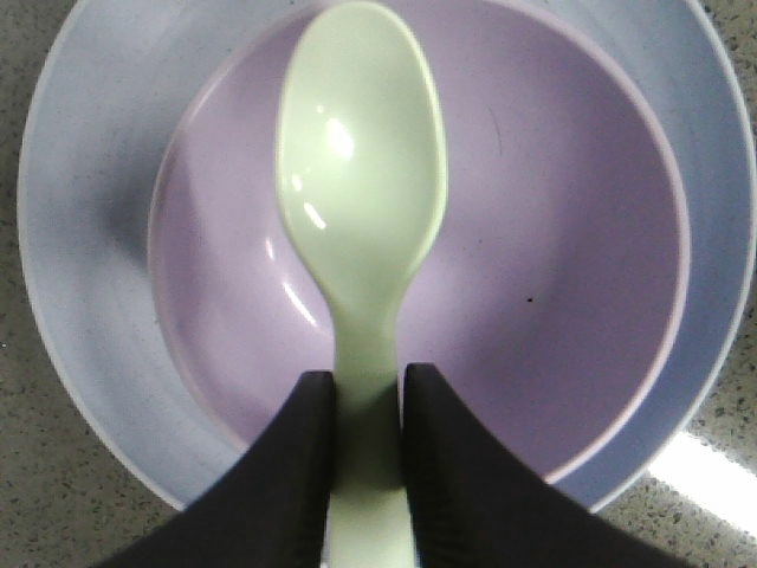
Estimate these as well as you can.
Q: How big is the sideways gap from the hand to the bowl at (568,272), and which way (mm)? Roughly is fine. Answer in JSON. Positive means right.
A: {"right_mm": 60}
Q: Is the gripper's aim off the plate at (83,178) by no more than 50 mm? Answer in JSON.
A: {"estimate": false}
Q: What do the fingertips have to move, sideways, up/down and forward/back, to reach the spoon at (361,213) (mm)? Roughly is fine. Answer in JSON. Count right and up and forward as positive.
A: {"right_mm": -1, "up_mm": 34, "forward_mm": 22}
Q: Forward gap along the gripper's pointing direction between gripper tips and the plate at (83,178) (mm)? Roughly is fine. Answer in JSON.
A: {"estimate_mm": 88}
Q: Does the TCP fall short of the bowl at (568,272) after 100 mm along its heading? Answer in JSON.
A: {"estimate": false}
